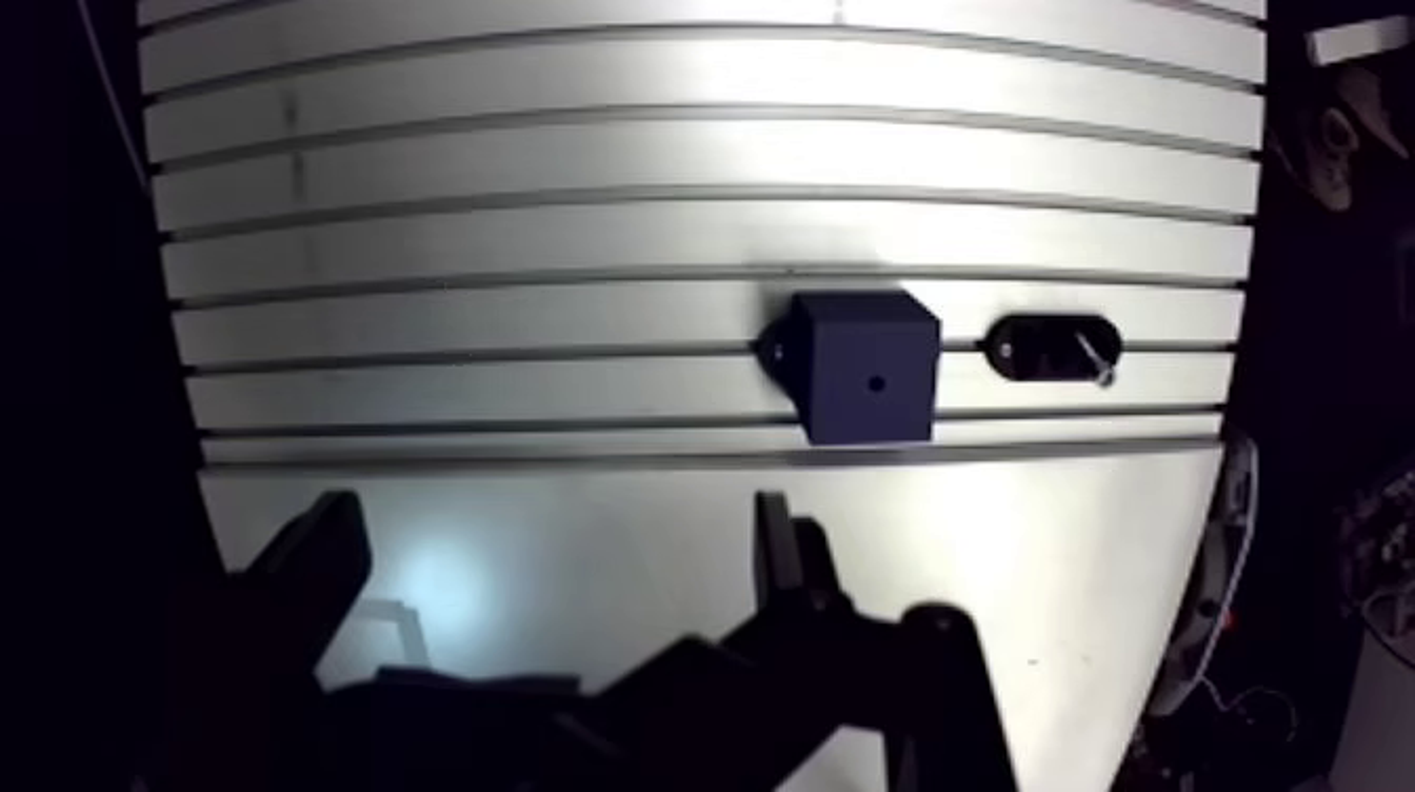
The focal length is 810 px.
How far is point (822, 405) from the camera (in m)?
0.46
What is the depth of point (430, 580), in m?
0.56
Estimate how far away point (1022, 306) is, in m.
0.51
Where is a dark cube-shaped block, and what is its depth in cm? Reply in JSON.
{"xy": [862, 335], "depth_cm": 44.2}
